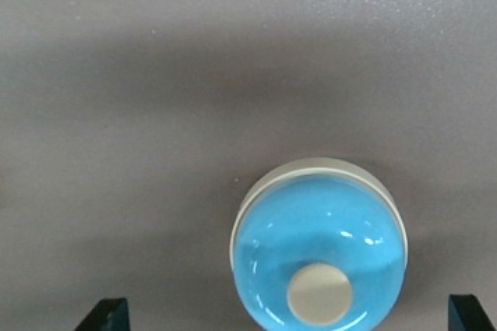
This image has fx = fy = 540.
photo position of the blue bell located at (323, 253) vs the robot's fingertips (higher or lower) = higher
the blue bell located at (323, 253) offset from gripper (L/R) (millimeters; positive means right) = 11
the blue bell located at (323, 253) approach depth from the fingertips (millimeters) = 7
